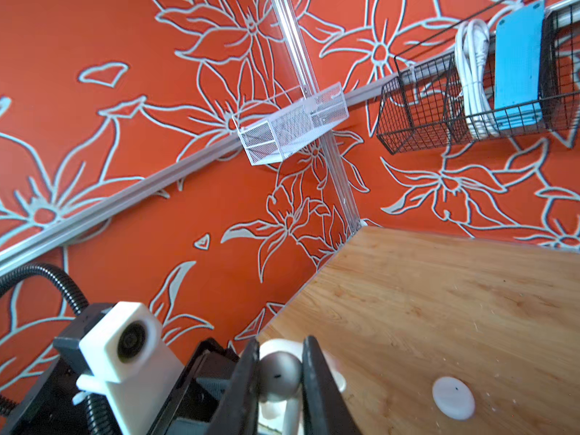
From the viewpoint of this photo, the white stemmed earbud seen at (x=278, y=371) is 78 mm away.
Seen from the camera, the surface at (x=505, y=380) lies at a depth of 365 mm.
In this image, the depth of the round white case seen at (x=454, y=398) is roughly 353 mm.
The depth of the surface at (x=104, y=90) exceeds that of the surface at (x=106, y=372) by 317 mm.
The 3D distance between the round white case seen at (x=454, y=398) and the surface at (x=491, y=270) comes to 283 mm.
